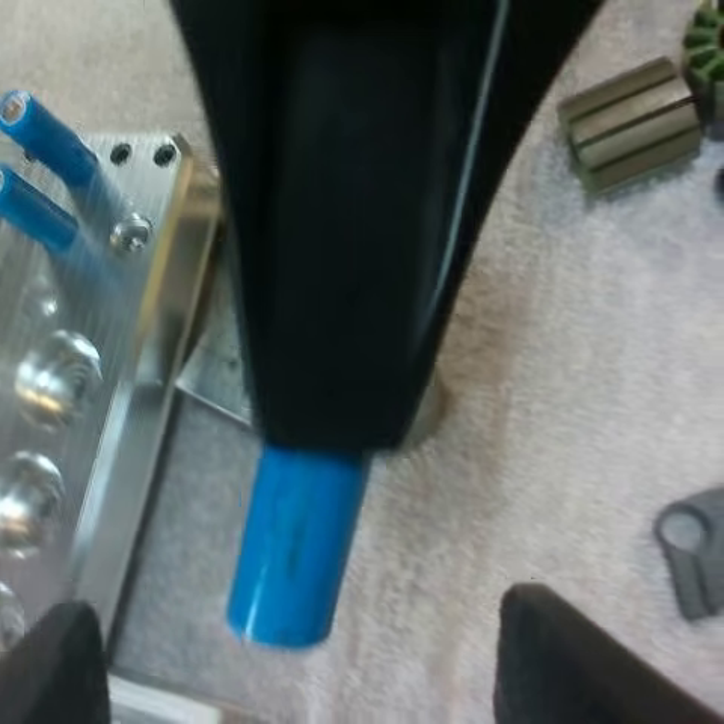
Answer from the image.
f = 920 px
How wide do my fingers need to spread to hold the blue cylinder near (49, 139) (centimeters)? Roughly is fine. roughly 2 cm
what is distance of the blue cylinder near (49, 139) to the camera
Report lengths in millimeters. It's roughly 369 mm from the lens.
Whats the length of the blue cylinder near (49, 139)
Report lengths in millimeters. Probably 50 mm.
